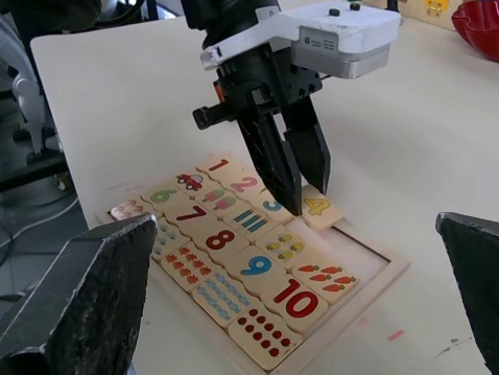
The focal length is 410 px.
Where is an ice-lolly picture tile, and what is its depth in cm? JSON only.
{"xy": [221, 295], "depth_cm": 25.1}
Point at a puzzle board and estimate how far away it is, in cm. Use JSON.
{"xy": [270, 282], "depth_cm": 25.6}
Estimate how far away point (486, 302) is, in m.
0.082
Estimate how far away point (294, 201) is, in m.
0.282
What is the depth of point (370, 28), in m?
0.188
